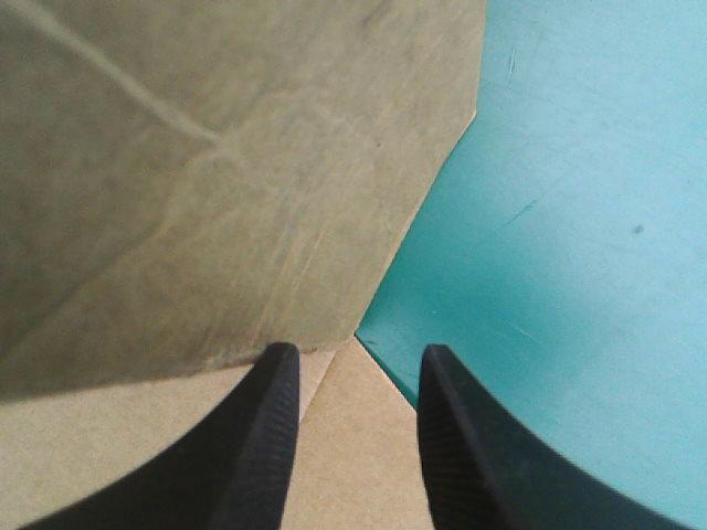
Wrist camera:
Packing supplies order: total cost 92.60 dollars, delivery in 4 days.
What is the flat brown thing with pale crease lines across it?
A piece of cardboard, by the look of it
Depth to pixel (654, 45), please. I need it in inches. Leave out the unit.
7.6
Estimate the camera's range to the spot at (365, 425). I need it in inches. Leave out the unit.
8.7
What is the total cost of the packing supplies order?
92.60 dollars
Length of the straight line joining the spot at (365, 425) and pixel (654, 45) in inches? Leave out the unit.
7.0
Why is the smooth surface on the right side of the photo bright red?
It isn't red; the surface on the right is turquoise blue.
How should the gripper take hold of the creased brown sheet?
Pinch it gently by an edge so it doesn't bend or crease further.
